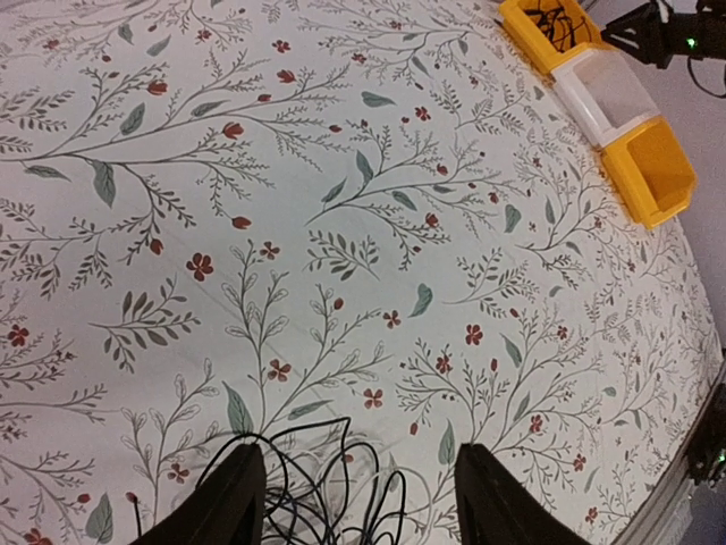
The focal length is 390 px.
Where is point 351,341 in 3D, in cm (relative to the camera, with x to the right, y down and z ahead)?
(-0.5, 4.7, 24.4)

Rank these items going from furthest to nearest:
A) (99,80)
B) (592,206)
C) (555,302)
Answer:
1. (592,206)
2. (555,302)
3. (99,80)

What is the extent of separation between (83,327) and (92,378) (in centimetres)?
3.0

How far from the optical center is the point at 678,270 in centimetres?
45.6

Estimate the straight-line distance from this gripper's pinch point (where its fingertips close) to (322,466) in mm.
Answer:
138

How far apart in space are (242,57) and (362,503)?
0.347m

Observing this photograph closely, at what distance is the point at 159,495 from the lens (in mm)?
173

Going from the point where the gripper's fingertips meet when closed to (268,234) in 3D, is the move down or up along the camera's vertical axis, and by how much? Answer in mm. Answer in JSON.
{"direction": "up", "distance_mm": 73}

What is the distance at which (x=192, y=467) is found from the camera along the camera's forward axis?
0.608ft

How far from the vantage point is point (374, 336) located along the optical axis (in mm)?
251

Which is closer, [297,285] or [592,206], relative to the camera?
[297,285]

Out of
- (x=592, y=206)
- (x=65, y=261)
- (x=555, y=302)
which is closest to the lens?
(x=65, y=261)

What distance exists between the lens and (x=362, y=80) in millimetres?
321

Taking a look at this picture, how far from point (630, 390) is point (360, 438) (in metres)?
0.310

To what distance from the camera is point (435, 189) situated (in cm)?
30.9

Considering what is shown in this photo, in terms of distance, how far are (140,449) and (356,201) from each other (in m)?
0.218

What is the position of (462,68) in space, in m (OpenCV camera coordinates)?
(0.115, -0.222, 0.384)

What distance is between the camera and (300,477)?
0.673 ft

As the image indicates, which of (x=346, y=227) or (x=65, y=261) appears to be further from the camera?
(x=346, y=227)

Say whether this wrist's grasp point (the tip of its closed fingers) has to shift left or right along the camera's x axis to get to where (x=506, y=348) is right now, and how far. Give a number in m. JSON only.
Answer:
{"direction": "right", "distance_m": 0.116}

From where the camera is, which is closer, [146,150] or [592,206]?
[146,150]

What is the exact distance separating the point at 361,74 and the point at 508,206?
0.595 feet

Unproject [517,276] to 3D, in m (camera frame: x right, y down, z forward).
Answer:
(0.135, 0.008, 0.313)

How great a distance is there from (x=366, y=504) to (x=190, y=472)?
0.110 metres

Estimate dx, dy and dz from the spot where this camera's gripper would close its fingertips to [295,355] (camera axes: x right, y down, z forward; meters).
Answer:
(-0.039, 0.002, 0.135)

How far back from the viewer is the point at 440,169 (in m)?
0.318

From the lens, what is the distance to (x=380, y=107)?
31.7 centimetres
